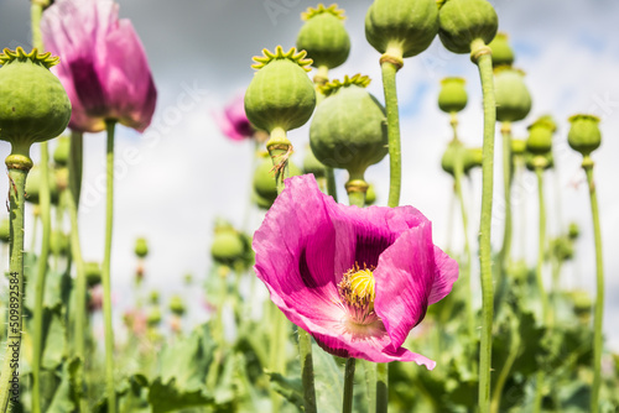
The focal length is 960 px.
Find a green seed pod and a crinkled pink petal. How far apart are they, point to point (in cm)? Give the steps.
Green seed pod: at (349, 127), depth ≈ 53.9 cm
Crinkled pink petal: at (405, 282), depth ≈ 43.9 cm
Gap in the image plane ≈ 8.1 cm
Depth gap = 53.9 − 43.9 = 10.0 cm
Total distance = √(gap in the image plane² + depth gap²) = √(8.1² + 10.0²) = 12.9 cm
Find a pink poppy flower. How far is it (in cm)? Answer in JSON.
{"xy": [352, 272], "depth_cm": 47.8}
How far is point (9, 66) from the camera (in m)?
0.460
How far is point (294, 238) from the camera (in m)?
0.454
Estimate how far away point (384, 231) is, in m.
0.467
